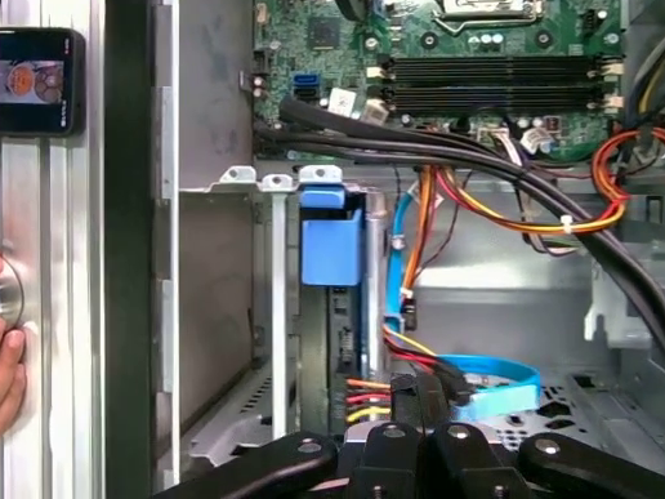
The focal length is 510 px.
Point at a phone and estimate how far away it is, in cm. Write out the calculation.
Position in the image: (28, 70)
Edges: (28, 27), (28, 136)
Span in the image = 136 − 27 = 109 px
Real span ≈ 8.0 cm
Distance from the camera = focal length × real span ÷ span in the image = 510 × 8.0 ÷ 109 = 37.4 cm
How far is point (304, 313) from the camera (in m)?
0.208
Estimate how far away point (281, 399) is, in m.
0.210
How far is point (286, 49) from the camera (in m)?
0.349
